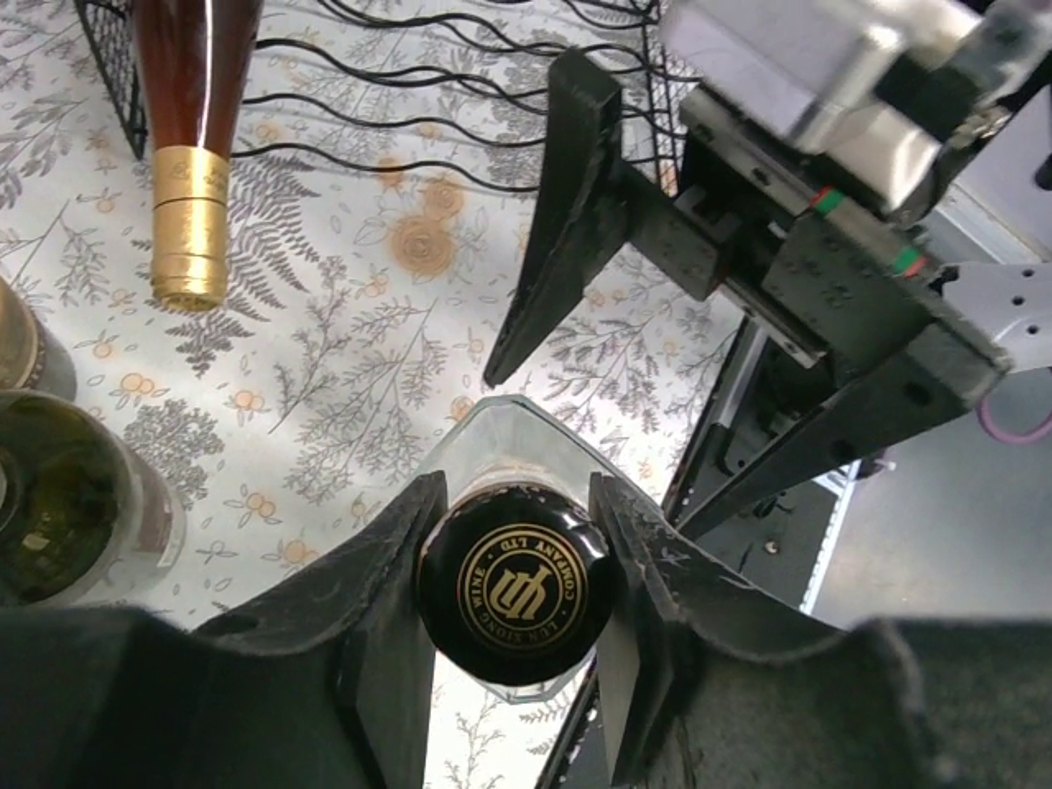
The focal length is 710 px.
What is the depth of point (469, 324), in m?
0.478
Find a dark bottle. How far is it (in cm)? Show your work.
Location: (512, 579)
Edge pixels: (459, 666), (570, 501)
Span in pixels = √((570 − 459)² + (666 − 501)²) = 199 px
Physical span ≈ 3.0 cm
Depth = focal length × physical span / span in pixels = 710 × 3.0 / 199 = 10.7 cm
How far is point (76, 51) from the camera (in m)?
0.426
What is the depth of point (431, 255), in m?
0.479
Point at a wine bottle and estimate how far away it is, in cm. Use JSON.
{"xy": [188, 247], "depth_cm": 28.3}
